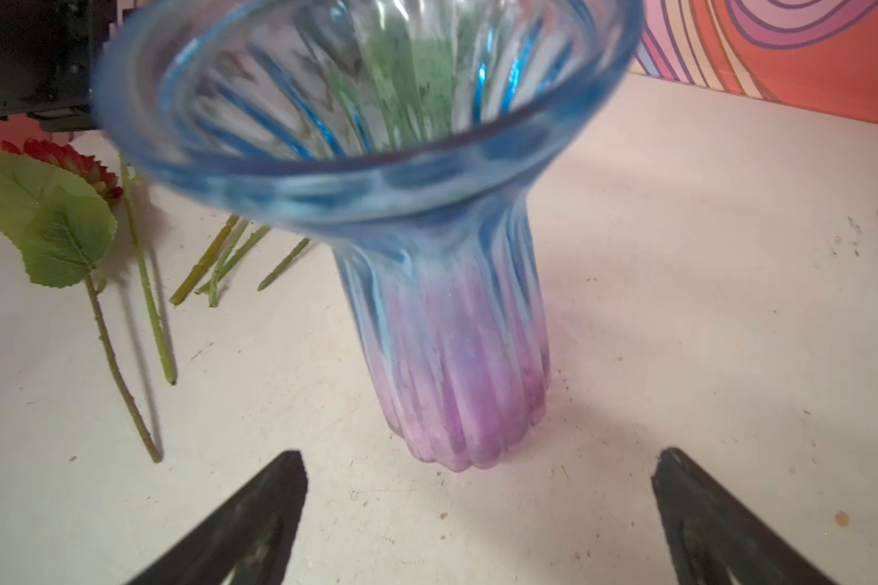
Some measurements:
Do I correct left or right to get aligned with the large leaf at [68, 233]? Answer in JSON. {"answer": "left"}
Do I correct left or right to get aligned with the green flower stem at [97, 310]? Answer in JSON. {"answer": "left"}
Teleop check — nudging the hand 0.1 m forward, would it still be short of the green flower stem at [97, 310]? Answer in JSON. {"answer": true}
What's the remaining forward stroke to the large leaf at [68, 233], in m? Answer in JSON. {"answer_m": 0.223}
